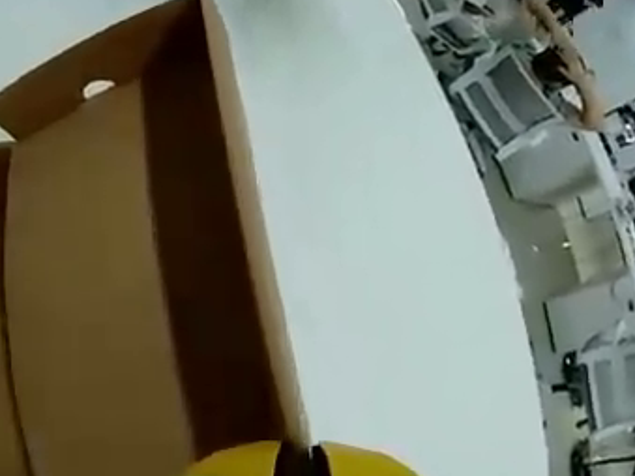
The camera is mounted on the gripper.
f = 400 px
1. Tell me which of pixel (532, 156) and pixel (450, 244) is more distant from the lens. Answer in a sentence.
That would be pixel (532, 156).
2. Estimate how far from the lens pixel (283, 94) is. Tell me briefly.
Maybe 0.49 meters.
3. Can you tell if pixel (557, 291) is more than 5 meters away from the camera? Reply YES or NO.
NO.
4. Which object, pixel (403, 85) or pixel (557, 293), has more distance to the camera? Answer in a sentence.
The more distant is pixel (557, 293).
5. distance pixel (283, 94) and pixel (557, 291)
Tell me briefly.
Around 3.11 meters, point to point.
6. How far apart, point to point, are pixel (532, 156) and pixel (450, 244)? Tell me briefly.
2.46 meters or so.
